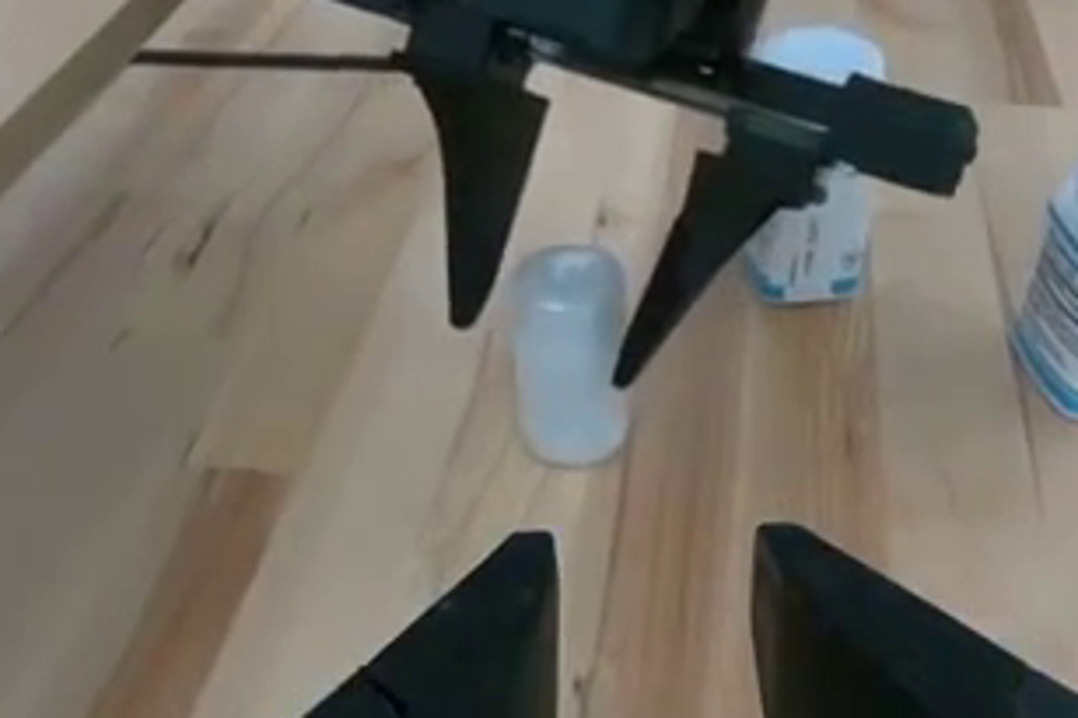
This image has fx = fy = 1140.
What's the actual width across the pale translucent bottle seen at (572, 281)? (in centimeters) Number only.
2.9
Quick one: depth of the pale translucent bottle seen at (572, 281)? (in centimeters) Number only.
31.8
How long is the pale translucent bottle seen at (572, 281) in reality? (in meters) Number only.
0.067
